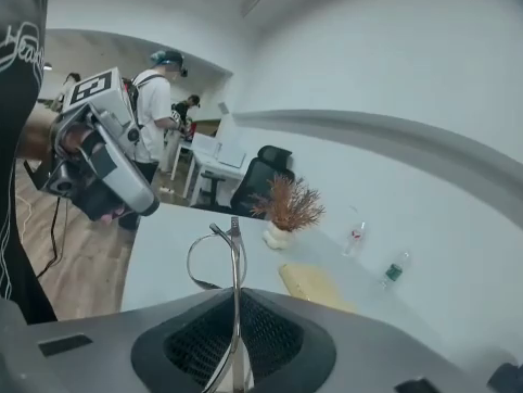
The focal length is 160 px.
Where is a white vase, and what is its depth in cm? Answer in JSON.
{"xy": [277, 238], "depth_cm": 57.0}
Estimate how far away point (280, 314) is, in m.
0.074
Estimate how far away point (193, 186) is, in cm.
248.8
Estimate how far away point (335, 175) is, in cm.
95.3
